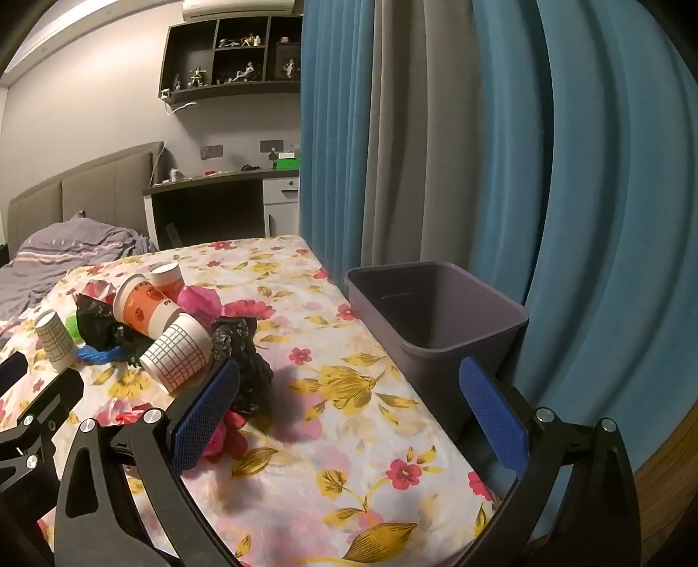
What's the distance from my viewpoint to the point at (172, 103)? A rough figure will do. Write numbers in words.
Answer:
one hundred twenty-five centimetres
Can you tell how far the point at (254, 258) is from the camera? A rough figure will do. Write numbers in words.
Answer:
sixty-one centimetres
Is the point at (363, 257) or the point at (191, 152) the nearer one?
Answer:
the point at (363, 257)
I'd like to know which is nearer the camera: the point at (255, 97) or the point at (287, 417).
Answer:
the point at (287, 417)
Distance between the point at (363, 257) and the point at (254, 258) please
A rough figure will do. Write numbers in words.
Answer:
twenty-nine centimetres
